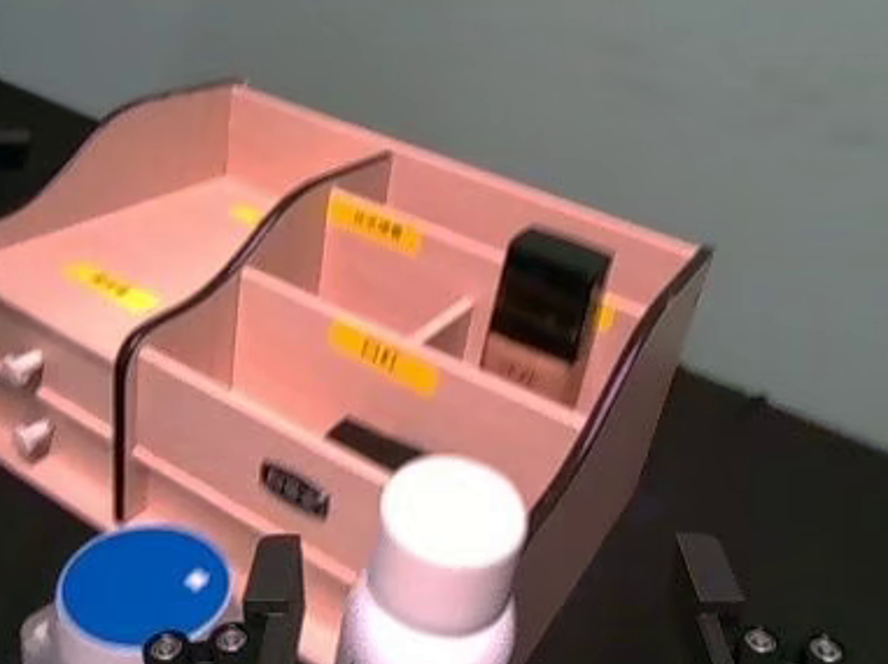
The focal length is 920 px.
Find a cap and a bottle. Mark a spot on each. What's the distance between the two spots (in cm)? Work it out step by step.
Cap: pixel (455, 520), depth ≈ 21.2 cm
Bottle: pixel (430, 613), depth ≈ 20.8 cm
Gap in the image plane ≈ 2.1 cm
Depth gap = 21.2 - 20.8 = 0.4 cm
Distance = √(gap in the image plane² + depth gap²) = √(2.1² + 0.4²) = 2.1 cm
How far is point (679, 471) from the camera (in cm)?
48.2
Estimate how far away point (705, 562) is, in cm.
15.2
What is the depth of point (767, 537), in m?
0.446
